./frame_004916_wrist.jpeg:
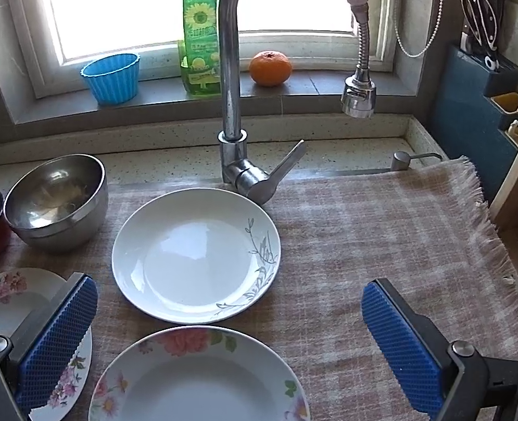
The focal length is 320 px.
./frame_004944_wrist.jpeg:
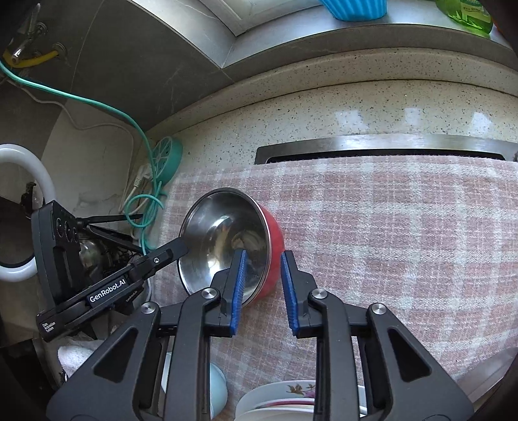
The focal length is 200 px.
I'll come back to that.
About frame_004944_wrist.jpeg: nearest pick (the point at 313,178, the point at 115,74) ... The point at 313,178
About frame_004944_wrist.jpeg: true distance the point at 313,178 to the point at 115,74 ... 40.5 cm
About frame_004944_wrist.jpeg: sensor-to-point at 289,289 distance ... 8.5 cm
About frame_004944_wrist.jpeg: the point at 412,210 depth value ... 13.3 cm
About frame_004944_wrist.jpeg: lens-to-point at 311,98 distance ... 25.6 cm
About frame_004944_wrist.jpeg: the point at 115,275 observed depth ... 10.9 cm
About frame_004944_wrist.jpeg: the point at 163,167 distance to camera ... 37.8 cm
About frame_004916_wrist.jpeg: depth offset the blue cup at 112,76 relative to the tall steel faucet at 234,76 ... 12.6 cm
